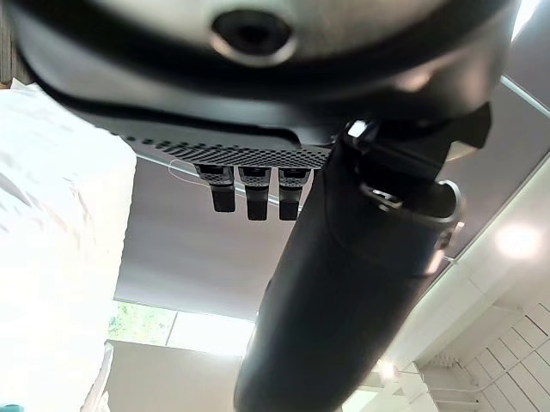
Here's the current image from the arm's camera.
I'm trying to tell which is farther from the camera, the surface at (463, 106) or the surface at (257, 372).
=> surface at (257, 372)
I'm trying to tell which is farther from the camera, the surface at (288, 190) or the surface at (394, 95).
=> surface at (288, 190)
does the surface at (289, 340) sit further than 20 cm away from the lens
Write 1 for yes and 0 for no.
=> 0
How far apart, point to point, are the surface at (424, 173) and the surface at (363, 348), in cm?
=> 5
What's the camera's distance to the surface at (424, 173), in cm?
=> 6
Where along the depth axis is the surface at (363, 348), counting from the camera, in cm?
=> 7
